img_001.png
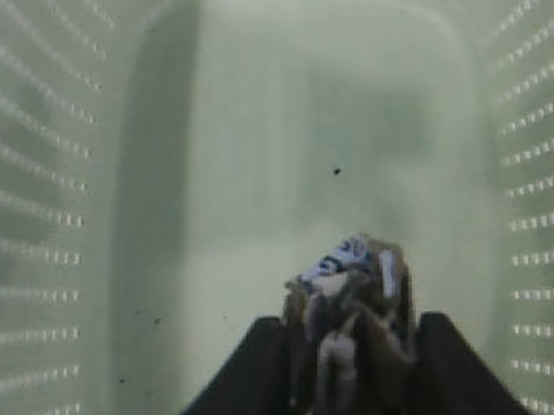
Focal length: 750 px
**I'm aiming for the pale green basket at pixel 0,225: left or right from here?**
Left

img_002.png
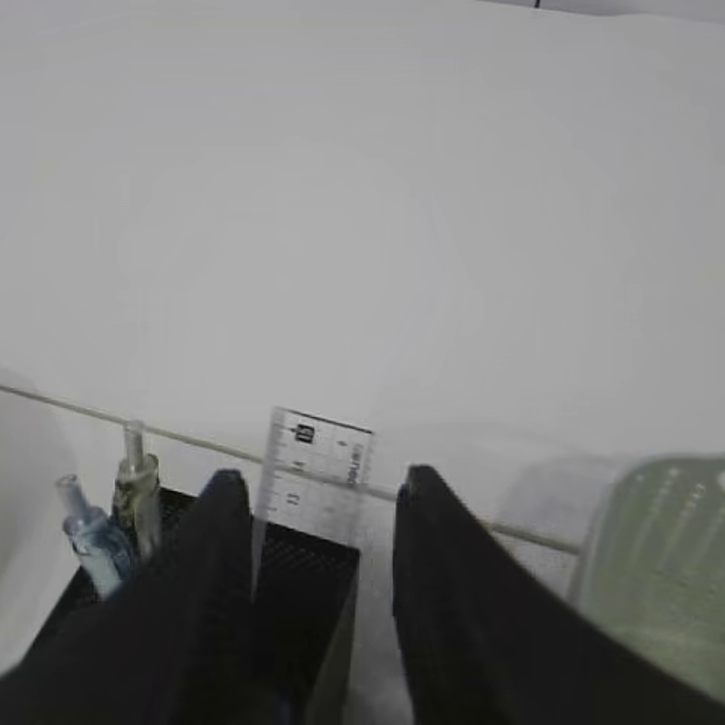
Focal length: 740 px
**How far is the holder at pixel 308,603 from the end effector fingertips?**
0.090 m

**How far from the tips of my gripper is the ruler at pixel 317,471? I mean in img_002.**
0.080 m

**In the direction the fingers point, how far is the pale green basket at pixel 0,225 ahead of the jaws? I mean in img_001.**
0.058 m

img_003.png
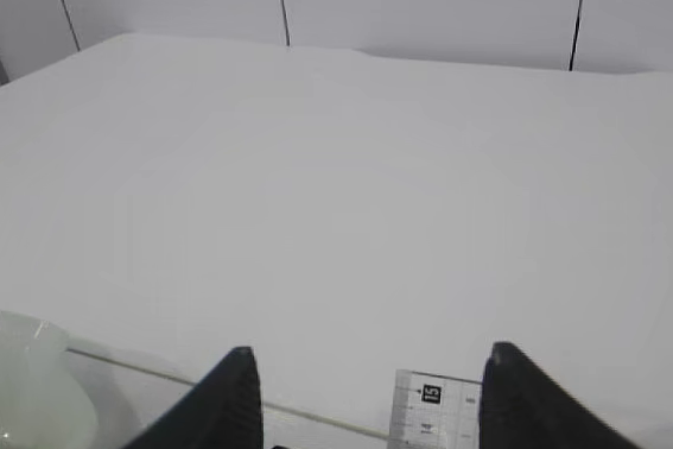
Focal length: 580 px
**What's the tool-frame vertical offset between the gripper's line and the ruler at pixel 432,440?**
0.043 m down

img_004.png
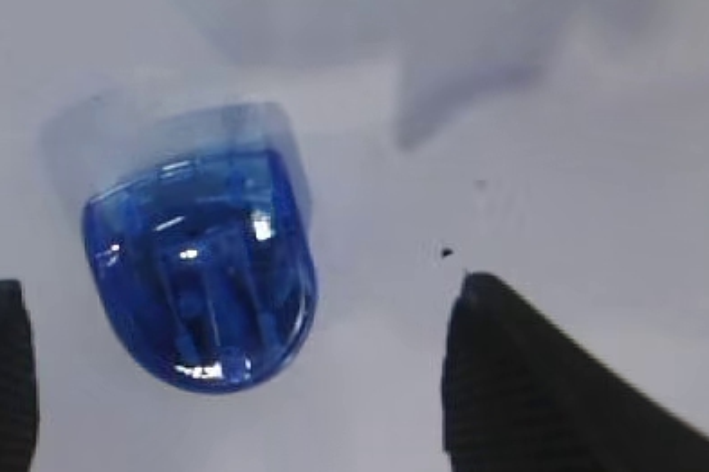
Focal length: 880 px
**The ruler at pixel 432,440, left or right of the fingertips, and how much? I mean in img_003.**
0.018 m to the right

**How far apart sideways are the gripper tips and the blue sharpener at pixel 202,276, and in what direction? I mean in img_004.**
0.005 m to the left

